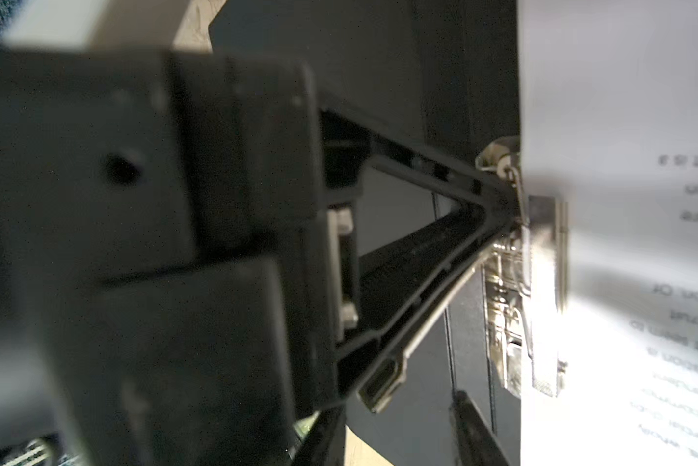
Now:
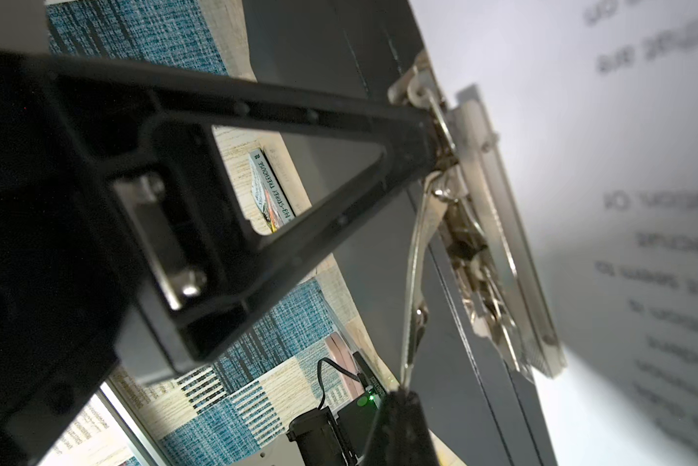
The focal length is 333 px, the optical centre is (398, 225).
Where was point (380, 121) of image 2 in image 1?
[488, 189]
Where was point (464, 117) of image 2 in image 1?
[564, 206]
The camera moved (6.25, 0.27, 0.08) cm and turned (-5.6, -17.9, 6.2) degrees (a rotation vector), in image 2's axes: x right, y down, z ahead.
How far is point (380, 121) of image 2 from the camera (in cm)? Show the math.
Same point in image 1: (488, 189)
Lens distortion: small
Corrected for the turn = (488, 189) rotated by (5.6, 17.9, -6.2) degrees = (610, 130)
Parallax in x = 610 - 380 = 230 px
Pixels from centre = 610 - 398 = 212 px
Depth = (focal length * move right - pixels from centre * move ahead) / parallax = (333 * 6.25 - 212 * 0.08) / 230 = (2081.25 - 16.96) / 230 = 2064.29 / 230 = 9.0 cm
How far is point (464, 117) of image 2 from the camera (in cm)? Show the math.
Same point in image 1: (564, 206)
Lens distortion: small, but non-square pixels can throw off triangulation
Estimated depth ≈ 8.0 cm
